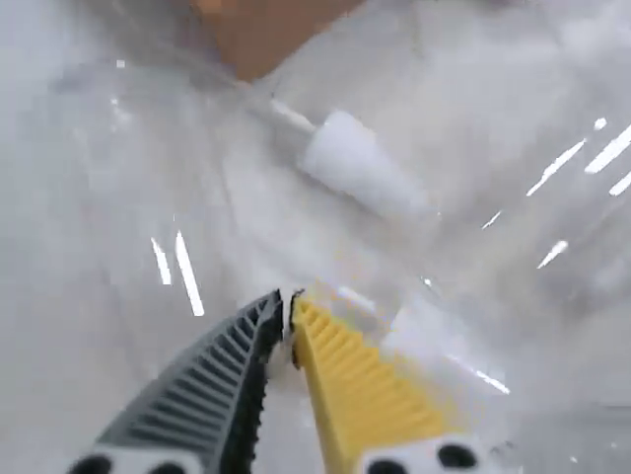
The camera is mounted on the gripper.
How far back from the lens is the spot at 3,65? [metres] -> 0.162 m
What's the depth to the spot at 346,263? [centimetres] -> 16.2 cm
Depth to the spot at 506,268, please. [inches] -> 6.3 in
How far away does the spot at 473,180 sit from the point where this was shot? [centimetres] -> 16.1 cm
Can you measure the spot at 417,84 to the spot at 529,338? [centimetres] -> 9.9 cm
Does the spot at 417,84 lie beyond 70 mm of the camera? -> yep
